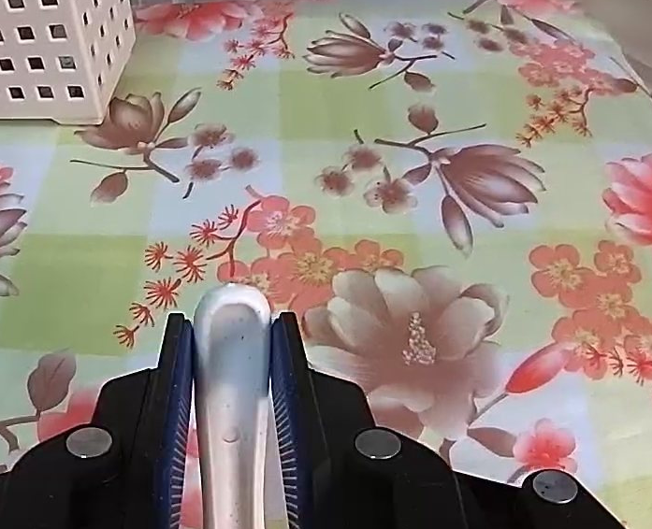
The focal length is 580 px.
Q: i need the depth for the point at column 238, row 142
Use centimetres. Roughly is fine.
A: 27 centimetres
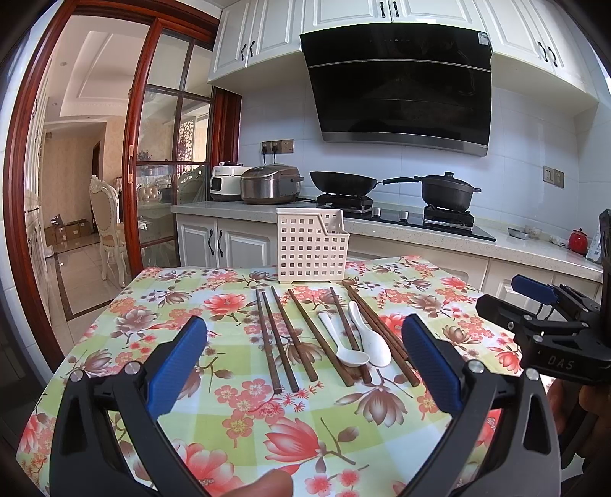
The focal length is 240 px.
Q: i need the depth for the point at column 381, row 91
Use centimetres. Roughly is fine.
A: 88 centimetres
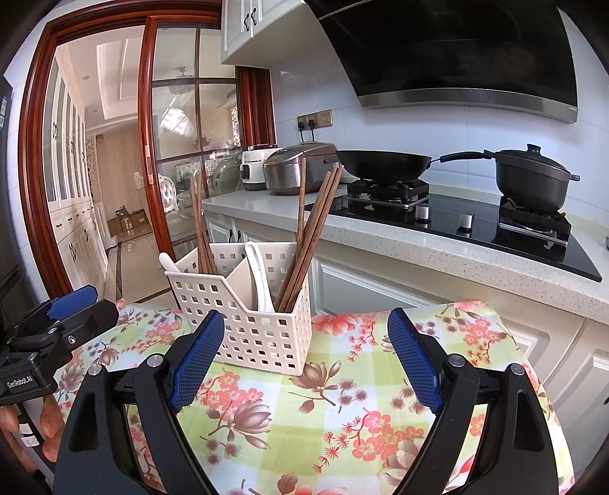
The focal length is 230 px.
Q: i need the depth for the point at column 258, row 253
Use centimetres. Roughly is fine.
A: 27 centimetres
